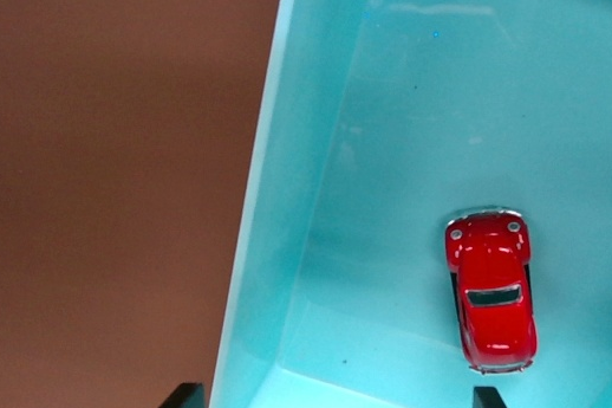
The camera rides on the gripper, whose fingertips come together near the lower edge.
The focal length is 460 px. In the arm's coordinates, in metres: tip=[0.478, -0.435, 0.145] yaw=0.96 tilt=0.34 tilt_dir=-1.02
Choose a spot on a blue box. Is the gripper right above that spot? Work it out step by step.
Blue box: pixel (347, 121)
Spot straight below the gripper: (384, 233)
Error right in the image ≈ -0.022 m
Error up in the image ≈ 0.069 m
Image right, in the arm's axes = (cos(yaw), sin(yaw)) = (cos(0.96), sin(0.96)) = (0.574, 0.819)
Image up, in the arm's axes = (-sin(yaw), cos(yaw)) = (-0.819, 0.574)
Move = error right × image right + error up × image up = -0.022 × (0.574, 0.819) + 0.069 × (-0.819, 0.574) = (-0.069, 0.022) m
Goal = tip + move = (0.478, -0.435) + (-0.069, 0.022) = (0.409, -0.413) m
Length of the move = √((-0.069)² + 0.022²) = 0.072 m
Lined up (within 0.02 m)? 0.072 ≥ 0.02, so no
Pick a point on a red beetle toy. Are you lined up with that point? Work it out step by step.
Red beetle toy: pixel (490, 289)
Spot straight below the gripper: (384, 233)
Error right in the image ≈ 0.064 m
Error up in the image ≈ -0.019 m
Image right, in the arm's axes = (cos(yaw), sin(yaw)) = (cos(0.96), sin(0.96)) = (0.574, 0.819)
Image up, in the arm's axes = (-sin(yaw), cos(yaw)) = (-0.819, 0.574)
Move = error right × image right + error up × image up = 0.064 × (0.574, 0.819) + (-0.019) × (-0.819, 0.574) = (0.052, 0.042) m
Goal = tip + move = (0.478, -0.435) + (0.052, 0.042) = (0.530, -0.393) m
Length of the move = √(0.052² + 0.042²) = 0.067 m
Lined up (within 0.02 m)? 0.067 ≥ 0.02, so no
